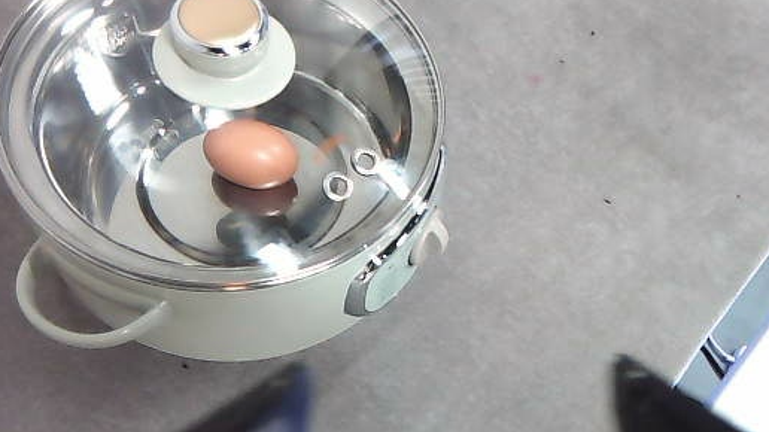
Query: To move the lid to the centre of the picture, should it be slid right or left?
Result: Right.
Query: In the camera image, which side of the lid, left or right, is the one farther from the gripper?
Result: Left.
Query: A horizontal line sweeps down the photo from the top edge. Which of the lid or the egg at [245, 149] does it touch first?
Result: The lid.
